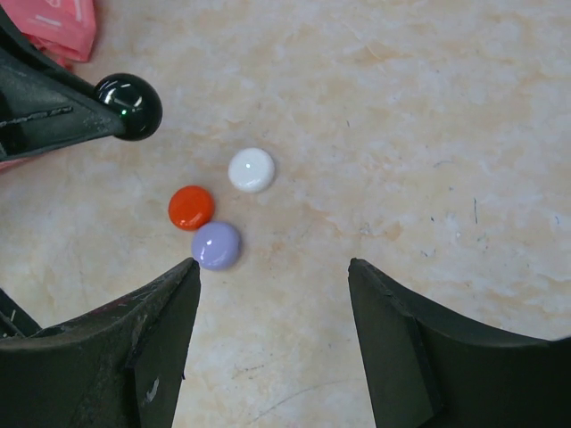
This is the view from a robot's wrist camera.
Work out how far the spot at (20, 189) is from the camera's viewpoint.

44.3 centimetres

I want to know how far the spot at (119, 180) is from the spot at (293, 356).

28.4 centimetres

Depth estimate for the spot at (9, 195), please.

44.4 centimetres

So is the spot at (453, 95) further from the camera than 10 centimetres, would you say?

yes

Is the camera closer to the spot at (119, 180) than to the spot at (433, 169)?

no

